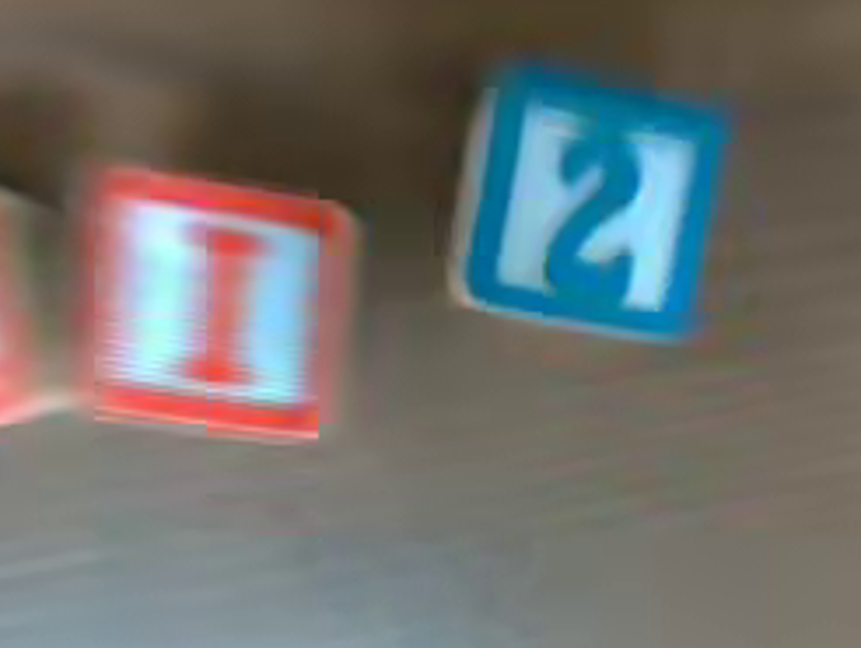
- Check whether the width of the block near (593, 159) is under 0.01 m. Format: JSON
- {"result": false}
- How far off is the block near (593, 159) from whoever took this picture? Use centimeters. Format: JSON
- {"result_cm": 13.9}
